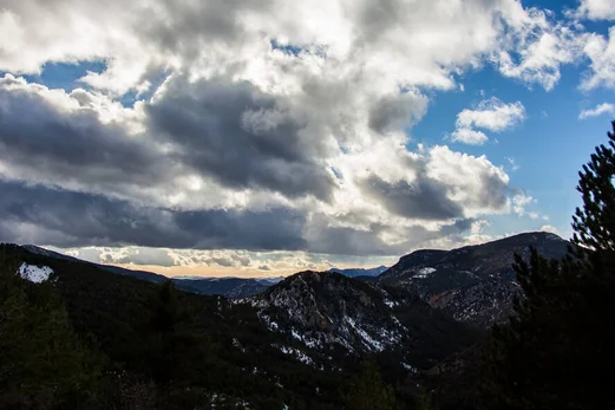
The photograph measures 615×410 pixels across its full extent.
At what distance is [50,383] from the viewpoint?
78.9ft

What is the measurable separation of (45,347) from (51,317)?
7.59ft

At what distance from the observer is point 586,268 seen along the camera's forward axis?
11.5 meters

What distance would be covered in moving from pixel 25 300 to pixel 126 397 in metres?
10.1

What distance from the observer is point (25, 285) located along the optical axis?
26976mm

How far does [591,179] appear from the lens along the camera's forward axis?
45.4ft

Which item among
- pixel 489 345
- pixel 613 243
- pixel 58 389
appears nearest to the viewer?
pixel 613 243

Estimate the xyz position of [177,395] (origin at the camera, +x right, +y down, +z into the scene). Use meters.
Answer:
(-7.80, 11.41, 25.65)

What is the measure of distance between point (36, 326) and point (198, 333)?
9361mm

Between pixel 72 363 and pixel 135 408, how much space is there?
10796mm

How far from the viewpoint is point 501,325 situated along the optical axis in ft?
53.3

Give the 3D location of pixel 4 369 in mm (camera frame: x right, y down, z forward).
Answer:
(-14537, 7856, 20487)

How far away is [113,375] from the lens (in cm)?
2609

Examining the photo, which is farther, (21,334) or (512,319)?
(21,334)

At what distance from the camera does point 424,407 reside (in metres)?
38.6

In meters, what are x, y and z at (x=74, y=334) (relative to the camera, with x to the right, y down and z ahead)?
(-18.90, 10.54, 34.65)

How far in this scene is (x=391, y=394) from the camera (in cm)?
3773

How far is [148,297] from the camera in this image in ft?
92.5

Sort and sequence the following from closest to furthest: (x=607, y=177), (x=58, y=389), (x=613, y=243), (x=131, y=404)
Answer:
1. (x=613, y=243)
2. (x=607, y=177)
3. (x=131, y=404)
4. (x=58, y=389)

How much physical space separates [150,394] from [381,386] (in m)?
22.5

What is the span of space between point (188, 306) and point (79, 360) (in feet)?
27.4

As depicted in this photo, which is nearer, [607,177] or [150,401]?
[607,177]

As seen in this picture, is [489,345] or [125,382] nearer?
[489,345]
